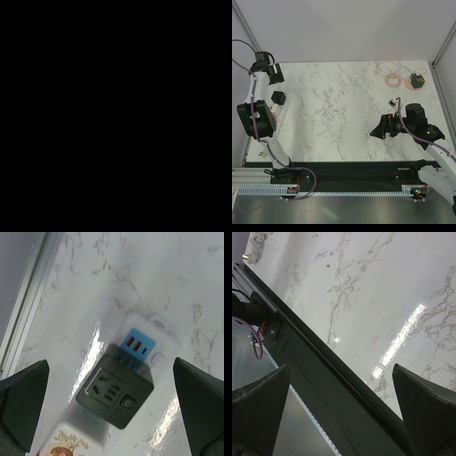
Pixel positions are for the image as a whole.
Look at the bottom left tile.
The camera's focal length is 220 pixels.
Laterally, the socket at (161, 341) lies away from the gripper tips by 5.9 cm to the right.
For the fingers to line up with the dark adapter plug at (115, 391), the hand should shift 0.4 cm to the right.
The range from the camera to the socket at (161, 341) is 26.0 cm.
